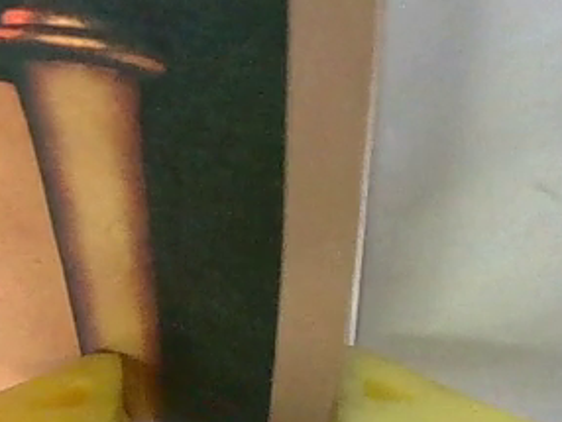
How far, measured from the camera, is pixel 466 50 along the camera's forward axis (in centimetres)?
7.1

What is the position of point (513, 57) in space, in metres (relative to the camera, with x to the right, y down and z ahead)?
(0.021, -0.014, 0.070)

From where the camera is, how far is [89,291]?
0.267 feet

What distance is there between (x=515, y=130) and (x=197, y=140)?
0.031 meters

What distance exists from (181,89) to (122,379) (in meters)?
0.037

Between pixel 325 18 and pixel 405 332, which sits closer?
pixel 325 18

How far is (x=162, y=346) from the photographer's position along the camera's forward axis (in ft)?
0.273

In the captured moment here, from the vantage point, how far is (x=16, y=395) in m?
0.080

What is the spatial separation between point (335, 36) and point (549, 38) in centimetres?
2.3

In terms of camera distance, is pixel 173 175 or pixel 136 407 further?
pixel 136 407

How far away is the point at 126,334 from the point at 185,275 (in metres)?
0.013

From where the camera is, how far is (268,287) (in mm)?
73

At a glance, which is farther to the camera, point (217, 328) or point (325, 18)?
point (217, 328)

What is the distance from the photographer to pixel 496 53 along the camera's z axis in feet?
0.231

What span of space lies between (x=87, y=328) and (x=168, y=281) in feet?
0.047

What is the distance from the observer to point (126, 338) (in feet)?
0.277

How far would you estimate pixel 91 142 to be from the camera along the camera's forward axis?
69mm

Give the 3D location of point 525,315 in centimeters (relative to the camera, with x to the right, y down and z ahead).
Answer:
(2.7, 1.1, 8.9)

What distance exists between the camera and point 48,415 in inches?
2.99

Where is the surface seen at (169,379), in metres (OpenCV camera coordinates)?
(-0.012, 0.018, 0.086)
